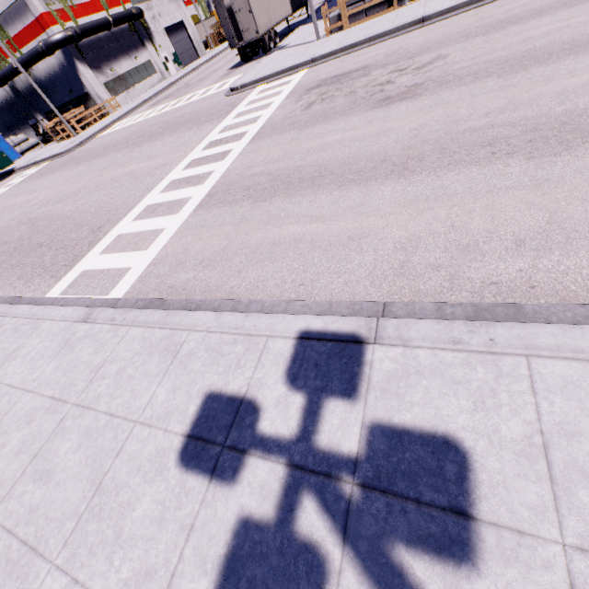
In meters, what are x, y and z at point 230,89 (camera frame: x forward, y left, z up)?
(16.75, 3.64, 11.65)

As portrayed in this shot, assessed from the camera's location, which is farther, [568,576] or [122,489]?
[122,489]

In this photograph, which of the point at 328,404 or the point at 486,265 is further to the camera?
the point at 486,265

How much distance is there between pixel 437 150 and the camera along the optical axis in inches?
217

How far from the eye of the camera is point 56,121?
1088 inches

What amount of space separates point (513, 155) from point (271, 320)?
184 inches

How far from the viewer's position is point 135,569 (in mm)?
2387

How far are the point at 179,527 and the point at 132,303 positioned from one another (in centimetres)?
400

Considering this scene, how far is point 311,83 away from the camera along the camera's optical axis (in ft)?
39.9

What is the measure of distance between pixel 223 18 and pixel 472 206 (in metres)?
26.0

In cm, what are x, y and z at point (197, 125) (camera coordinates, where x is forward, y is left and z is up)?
(1419, 468, 814)

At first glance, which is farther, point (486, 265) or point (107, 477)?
point (486, 265)

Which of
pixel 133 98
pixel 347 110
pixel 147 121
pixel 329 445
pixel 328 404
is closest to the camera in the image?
pixel 329 445

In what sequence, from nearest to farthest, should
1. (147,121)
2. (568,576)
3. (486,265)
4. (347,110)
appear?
(568,576) < (486,265) < (347,110) < (147,121)

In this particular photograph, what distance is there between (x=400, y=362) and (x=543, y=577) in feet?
5.02

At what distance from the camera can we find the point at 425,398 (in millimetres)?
2500

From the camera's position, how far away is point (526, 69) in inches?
255

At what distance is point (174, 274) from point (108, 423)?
9.74 ft

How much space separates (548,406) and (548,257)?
1.92 meters

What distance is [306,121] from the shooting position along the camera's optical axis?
9.18 meters

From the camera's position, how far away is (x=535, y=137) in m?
4.79

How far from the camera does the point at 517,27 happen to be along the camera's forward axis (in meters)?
8.41

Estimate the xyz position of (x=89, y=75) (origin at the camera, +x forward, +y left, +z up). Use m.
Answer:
(30.52, 21.22, 22.74)
